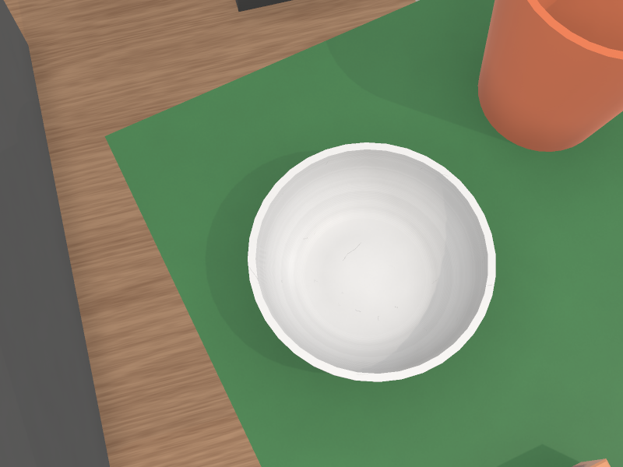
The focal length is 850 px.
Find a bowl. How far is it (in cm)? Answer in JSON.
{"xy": [371, 261], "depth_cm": 35.0}
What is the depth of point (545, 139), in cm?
35.7
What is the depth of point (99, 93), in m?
1.222
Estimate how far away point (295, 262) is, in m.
0.347
